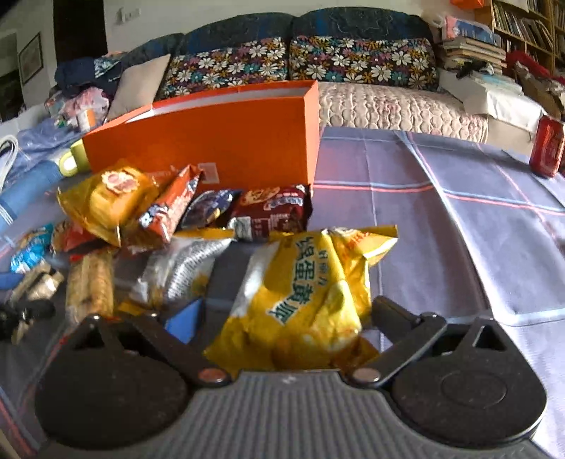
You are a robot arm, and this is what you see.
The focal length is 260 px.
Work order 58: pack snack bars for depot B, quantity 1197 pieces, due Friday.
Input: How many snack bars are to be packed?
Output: 1197 pieces
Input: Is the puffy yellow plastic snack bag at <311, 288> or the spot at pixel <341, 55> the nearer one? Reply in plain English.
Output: Of the puffy yellow plastic snack bag at <311, 288> and the spot at pixel <341, 55>, the camera is closer to the puffy yellow plastic snack bag at <311, 288>.
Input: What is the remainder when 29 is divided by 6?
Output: 5
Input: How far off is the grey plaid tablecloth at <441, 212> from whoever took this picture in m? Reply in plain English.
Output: The camera sees the grey plaid tablecloth at <441, 212> at a depth of 0.216 metres.
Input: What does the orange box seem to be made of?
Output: Cardboard
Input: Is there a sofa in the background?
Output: Yes, there is a sofa behind the table.
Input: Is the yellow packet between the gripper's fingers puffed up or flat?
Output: Puffed up
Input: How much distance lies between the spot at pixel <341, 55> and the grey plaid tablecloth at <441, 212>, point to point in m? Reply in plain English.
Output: Straight-line distance, the spot at pixel <341, 55> to the grey plaid tablecloth at <441, 212>: 1.184 metres.
